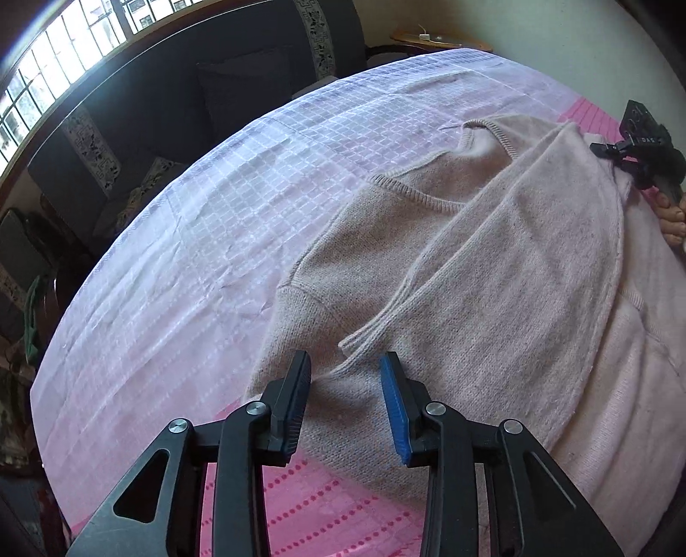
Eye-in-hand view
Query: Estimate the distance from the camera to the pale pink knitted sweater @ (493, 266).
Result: 0.138 m
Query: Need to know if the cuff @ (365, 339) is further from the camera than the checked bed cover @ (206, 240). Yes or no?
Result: No
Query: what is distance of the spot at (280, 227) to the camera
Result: 0.195 m
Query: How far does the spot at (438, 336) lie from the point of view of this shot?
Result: 0.126 m
